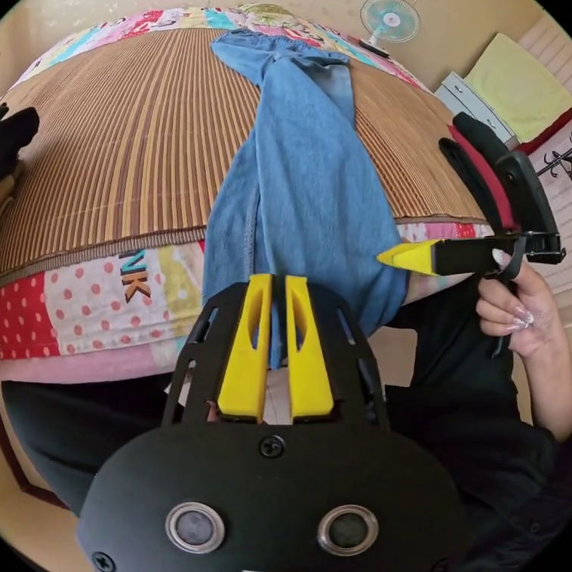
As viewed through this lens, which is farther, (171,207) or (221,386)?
(171,207)

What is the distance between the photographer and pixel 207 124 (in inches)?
8.95

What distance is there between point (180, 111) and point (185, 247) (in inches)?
9.09

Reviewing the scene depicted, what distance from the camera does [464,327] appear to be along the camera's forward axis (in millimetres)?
332

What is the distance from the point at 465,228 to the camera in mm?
373

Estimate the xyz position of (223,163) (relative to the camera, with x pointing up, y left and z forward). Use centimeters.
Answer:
(13.9, 7.1, 21.2)

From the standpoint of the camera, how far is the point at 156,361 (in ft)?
0.661

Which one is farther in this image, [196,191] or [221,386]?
[196,191]

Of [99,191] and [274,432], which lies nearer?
[274,432]

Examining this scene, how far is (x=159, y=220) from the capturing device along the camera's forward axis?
17.4 centimetres

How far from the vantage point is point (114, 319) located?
0.529ft

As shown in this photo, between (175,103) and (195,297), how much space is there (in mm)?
308

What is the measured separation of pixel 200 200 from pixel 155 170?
0.071 metres

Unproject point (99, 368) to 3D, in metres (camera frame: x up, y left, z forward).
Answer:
(-0.089, 0.196, 0.162)

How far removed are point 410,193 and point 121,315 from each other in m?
0.448

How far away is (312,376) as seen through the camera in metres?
0.072

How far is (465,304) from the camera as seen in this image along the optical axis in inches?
14.12
